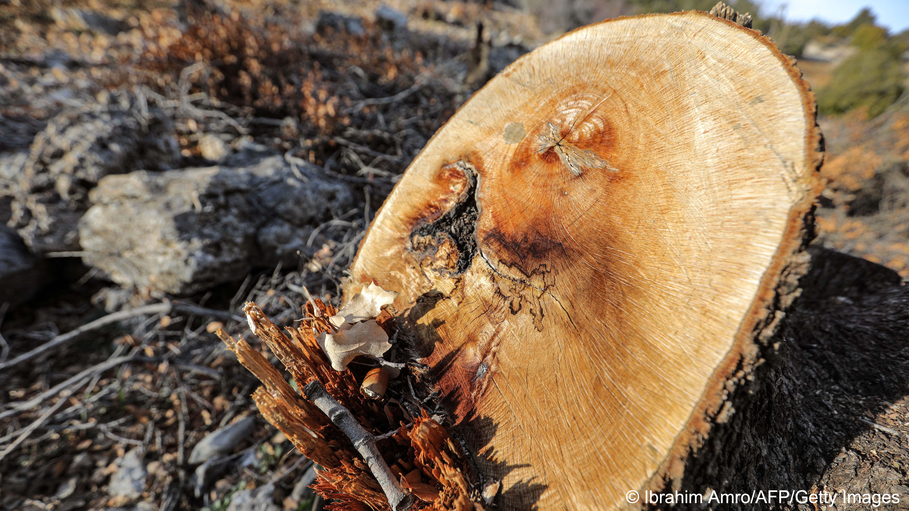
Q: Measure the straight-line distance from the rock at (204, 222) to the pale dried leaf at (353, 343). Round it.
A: 35 centimeters
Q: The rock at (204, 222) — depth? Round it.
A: 52 centimeters
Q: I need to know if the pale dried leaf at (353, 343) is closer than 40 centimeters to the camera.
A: yes
